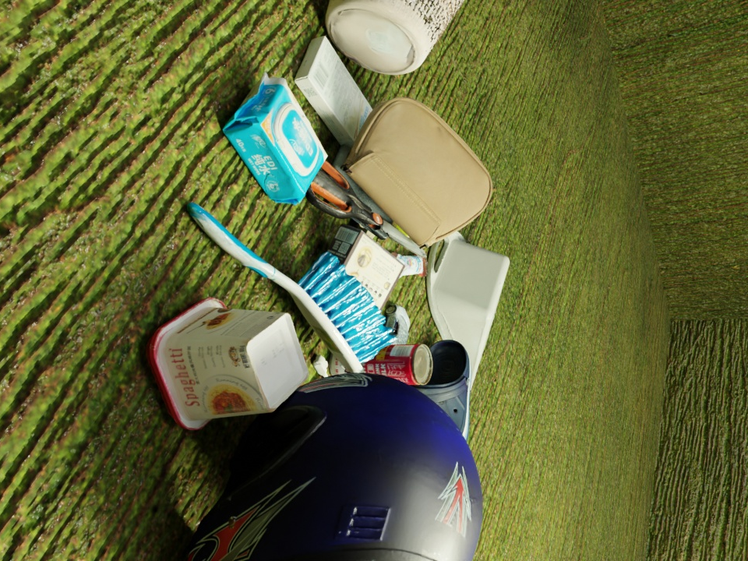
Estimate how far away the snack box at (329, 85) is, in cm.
101.0
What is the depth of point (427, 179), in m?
0.95
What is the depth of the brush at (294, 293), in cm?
84.6
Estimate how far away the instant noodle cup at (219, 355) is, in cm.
72.2
